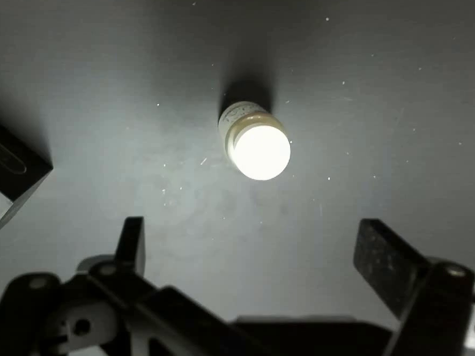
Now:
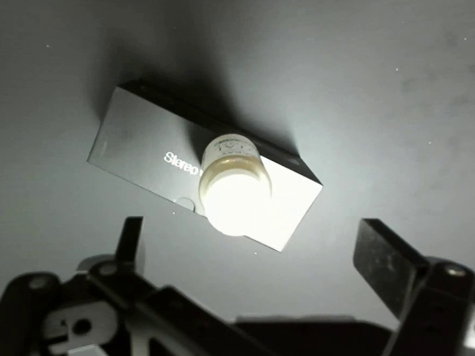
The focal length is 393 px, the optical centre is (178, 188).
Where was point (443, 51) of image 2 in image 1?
[203, 100]
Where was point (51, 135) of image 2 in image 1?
out of view
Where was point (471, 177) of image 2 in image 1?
[216, 232]
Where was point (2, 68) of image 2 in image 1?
out of view
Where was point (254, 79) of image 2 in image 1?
[12, 70]
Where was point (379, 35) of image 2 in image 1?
[145, 64]
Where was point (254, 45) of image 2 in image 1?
[15, 33]
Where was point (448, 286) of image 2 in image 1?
on the gripper
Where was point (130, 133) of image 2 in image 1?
out of view
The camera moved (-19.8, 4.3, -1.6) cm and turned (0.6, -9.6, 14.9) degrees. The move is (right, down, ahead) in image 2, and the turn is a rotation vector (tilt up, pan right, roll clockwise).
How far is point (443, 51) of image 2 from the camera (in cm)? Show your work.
Match in image 1: (203, 100)
Lens distortion: small
Corrected for the turn = (203, 100) rotated by (-0.6, 9.6, -14.9) degrees = (246, 90)
Shift in x = 246 - 443 = -197 px
Pixels from centre = 246 - 178 = 68 px
Depth = (focal length * move right - pixels from centre * move ahead) / shift = (393 * (-19.8) - 68 * (-1.6)) / (-197) = (-7781.4 - (-108.8)) / (-197) = -7672.6 / (-197) = 38.9 cm
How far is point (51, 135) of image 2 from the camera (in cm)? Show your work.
Match in image 1: out of view, so can't triangulate
Depth by eye: about 46.0 cm
